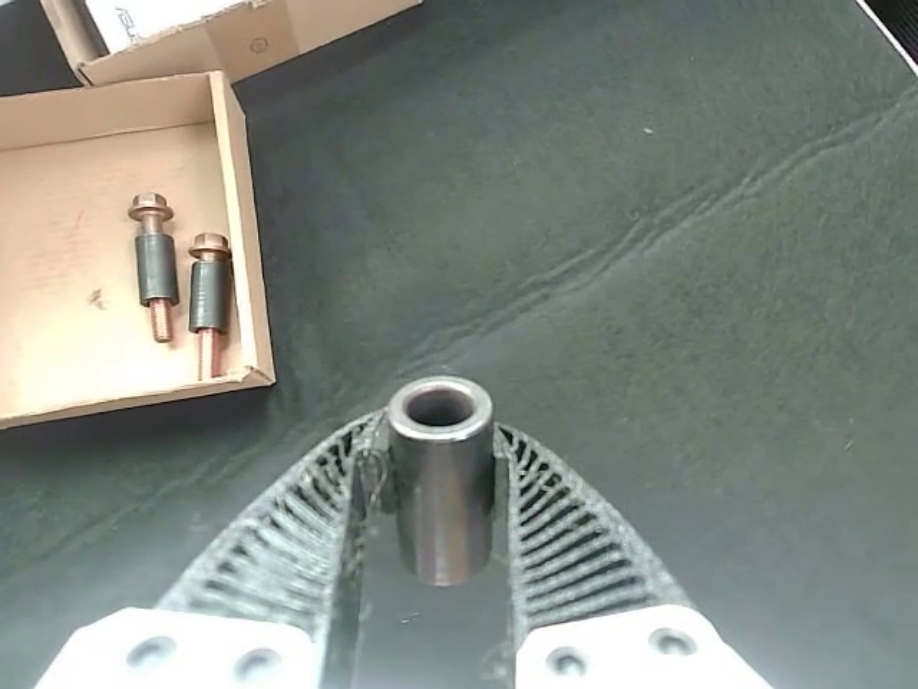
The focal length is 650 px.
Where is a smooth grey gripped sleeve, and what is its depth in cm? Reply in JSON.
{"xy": [441, 511], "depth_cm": 12.0}
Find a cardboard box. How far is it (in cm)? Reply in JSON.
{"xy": [237, 185], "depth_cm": 30.9}
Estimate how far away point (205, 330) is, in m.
0.312
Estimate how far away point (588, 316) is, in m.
0.337
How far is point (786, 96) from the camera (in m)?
0.371
